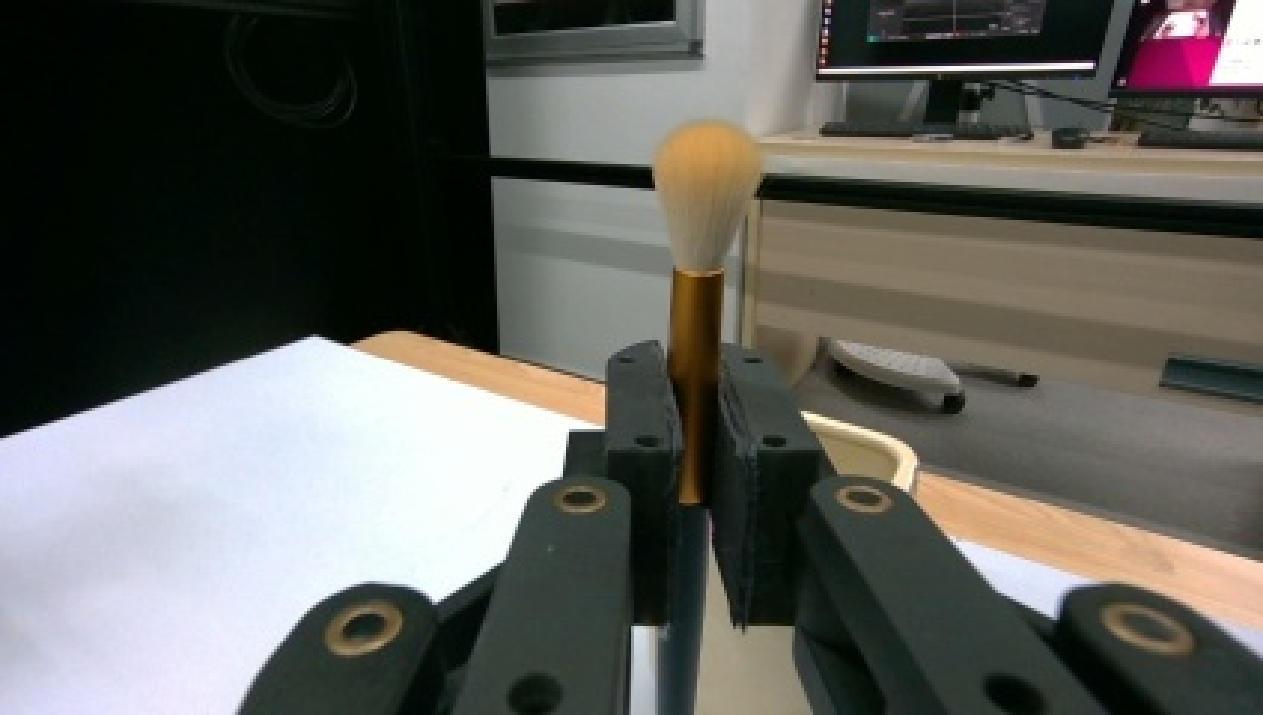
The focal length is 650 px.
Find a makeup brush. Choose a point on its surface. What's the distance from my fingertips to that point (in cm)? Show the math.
Where the fingertips would meet: pixel (681, 394), depth ≈ 11.2 cm
Makeup brush: pixel (707, 162), depth ≈ 8.7 cm
Forward = object depth - fingertip depth = 8.7 - 11.2 = -2.5 cm
Right of the fingertips ≈ 0.2 cm
Down from the fingertips ≈ -3.3 cm
Distance = sqrt(forward^2 + right^2 + down^2) = sqrt((-2.5)^2 + 0.2^2 + (-3.3)^2) = 4.1 cm
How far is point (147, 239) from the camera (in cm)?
124.8
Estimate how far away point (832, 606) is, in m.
0.07
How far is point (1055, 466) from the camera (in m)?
1.51
